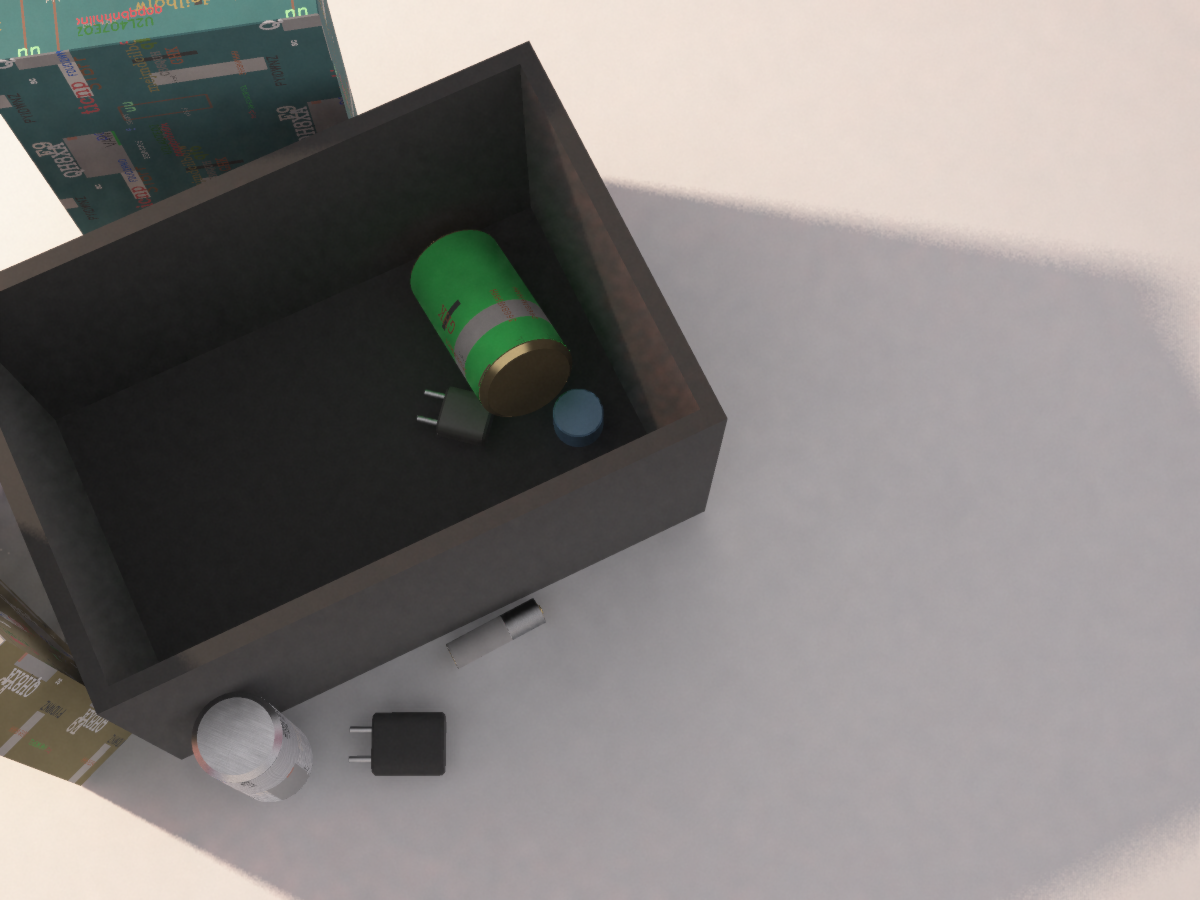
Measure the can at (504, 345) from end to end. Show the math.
Actual size ≈ 13.3 cm
Edges: (434, 241), (544, 405)
Apparent size = √((544 − 434)² + (405 − 241)²) = 197 px
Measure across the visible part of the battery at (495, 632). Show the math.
Actual size ≈ 6.5 cm
Edges: (452, 656), (541, 608)
Apparent size = √((541 − 452)² + (656 − 608)²) = 101 px
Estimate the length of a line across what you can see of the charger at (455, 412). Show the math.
Actual size ≈ 3.4 cm
Edges: (449, 438), (462, 389)
Apparent size = √((462 − 449)² + (438 − 389)²) = 51 px
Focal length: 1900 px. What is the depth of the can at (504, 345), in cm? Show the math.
Distance = focal length × actual size / apparent size = 1900 × 13.3 / 197 = 128.3 cm
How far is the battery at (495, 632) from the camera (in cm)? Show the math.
Distance = focal length × actual size / apparent size = 1900 × 6.5 / 101 = 122.3 cm
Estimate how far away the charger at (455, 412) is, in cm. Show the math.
Distance = focal length × actual size / apparent size = 1900 × 3.4 / 51 = 126.7 cm
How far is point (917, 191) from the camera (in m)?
1.341
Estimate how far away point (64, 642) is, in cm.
124.8
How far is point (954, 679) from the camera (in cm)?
124.9
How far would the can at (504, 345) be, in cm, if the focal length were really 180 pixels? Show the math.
Distance = focal length × actual size / apparent size = 180 × 13.3 / 197 = 12.2 cm
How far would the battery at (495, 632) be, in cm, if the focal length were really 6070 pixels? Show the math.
Distance = focal length × actual size / apparent size = 6070 × 6.5 / 101 = 390.6 cm
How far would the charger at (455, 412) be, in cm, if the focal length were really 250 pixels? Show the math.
Distance = focal length × actual size / apparent size = 250 × 3.4 / 51 = 16.7 cm
